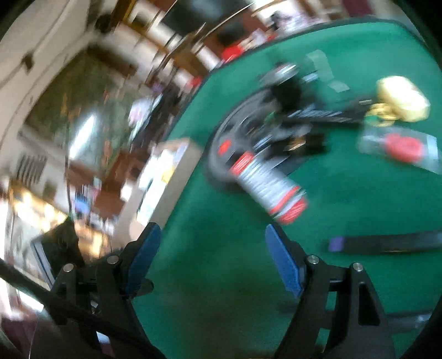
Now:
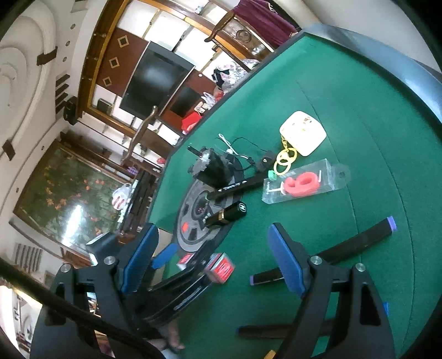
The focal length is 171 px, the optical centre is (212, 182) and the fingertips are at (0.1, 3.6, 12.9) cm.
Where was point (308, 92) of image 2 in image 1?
[399, 66]
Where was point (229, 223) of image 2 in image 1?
[302, 153]
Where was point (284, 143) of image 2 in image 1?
[383, 97]
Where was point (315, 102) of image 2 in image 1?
[410, 76]
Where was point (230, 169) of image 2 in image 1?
[310, 96]
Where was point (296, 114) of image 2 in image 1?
[396, 77]
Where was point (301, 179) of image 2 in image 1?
[405, 141]
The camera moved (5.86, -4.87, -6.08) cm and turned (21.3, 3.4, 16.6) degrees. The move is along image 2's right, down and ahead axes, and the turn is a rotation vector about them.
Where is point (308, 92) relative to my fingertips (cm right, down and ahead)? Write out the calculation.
Same point in image 1: (399, 66)
Lens distortion: too large to triangulate
Depth ≈ 20.8 cm
Right of the camera ≈ 14.9 cm
Down from the camera ≈ -13.9 cm
Offset = (right, down, depth) - fingertips = (14.9, -13.9, 20.8) - (0.1, 3.6, 12.9) = (14.8, -17.5, 7.9) cm
Between the fingers? no
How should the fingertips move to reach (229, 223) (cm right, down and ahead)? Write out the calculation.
Same point in image 1: (302, 153)
Lens distortion: too large to triangulate
Depth ≈ 23.3 cm
Right of the camera = (x - centre x) × depth / focal length = (229 - 212) × 23.3 / 171 = 2.3 cm
Down from the camera = (y - centre y) × depth / focal length = (223 - 182) × 23.3 / 171 = 5.6 cm
Offset = (right, down, depth) - fingertips = (2.3, 5.6, 23.3) - (0.1, 3.6, 12.9) = (2.2, 2.0, 10.4) cm
Between the fingers? no
